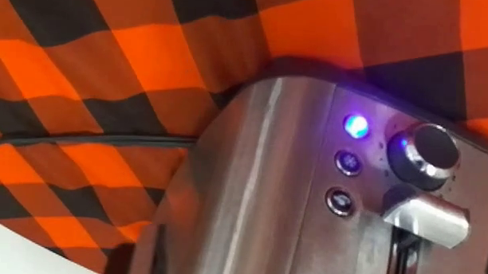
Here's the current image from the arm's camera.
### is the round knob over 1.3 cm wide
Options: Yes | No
Yes

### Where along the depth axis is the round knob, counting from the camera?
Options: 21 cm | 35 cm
21 cm

